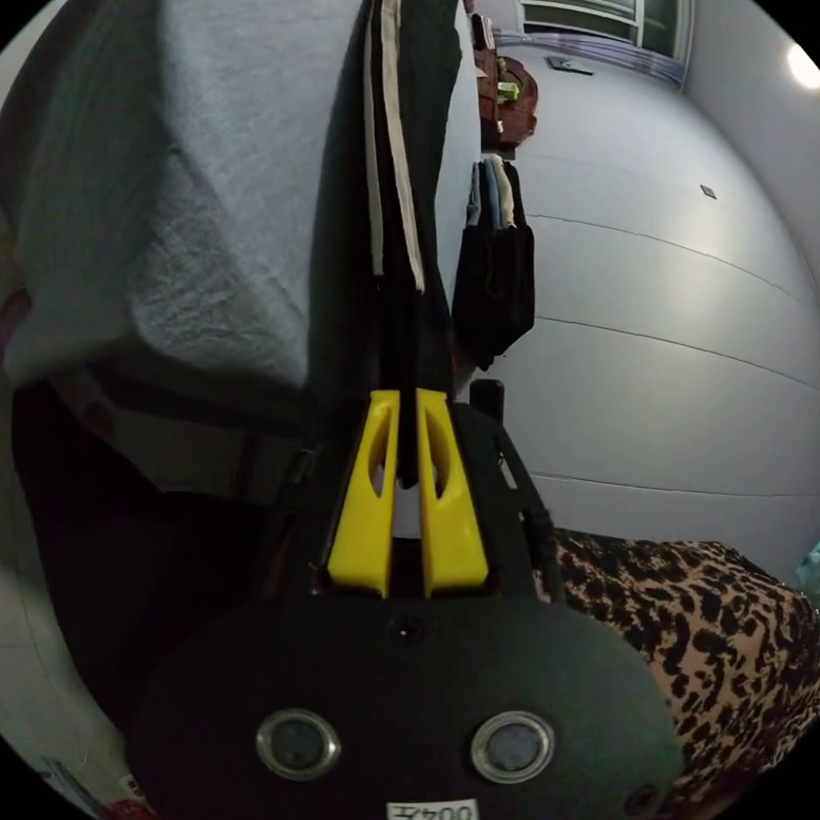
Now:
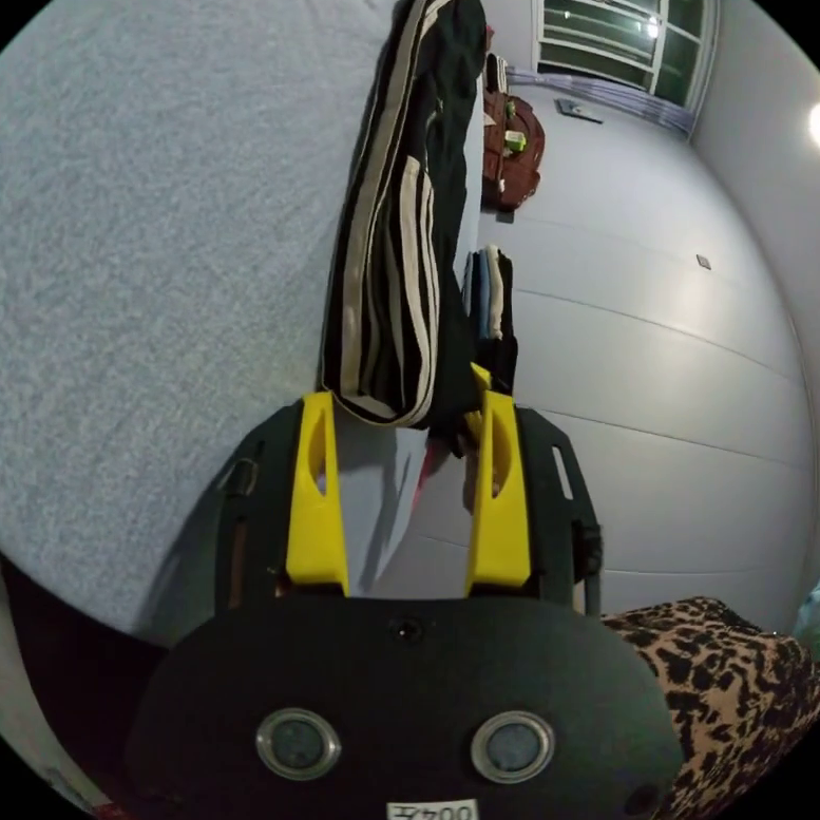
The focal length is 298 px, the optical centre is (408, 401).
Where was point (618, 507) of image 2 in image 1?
[650, 418]
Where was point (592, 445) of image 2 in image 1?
[616, 355]
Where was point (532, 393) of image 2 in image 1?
[549, 305]
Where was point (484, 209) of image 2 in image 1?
[485, 148]
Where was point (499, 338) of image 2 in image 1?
[514, 227]
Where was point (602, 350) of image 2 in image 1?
[614, 266]
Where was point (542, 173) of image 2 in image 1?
[539, 117]
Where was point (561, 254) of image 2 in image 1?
[565, 183]
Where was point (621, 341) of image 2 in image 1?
[632, 258]
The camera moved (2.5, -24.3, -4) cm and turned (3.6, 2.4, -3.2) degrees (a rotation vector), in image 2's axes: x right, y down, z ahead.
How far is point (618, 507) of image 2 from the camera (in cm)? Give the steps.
Same point in image 1: (650, 418)
Lens distortion: too large to triangulate
Depth ~ 94.8 cm
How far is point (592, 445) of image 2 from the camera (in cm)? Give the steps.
Same point in image 1: (616, 355)
Lens distortion: too large to triangulate
Depth ~ 103.5 cm
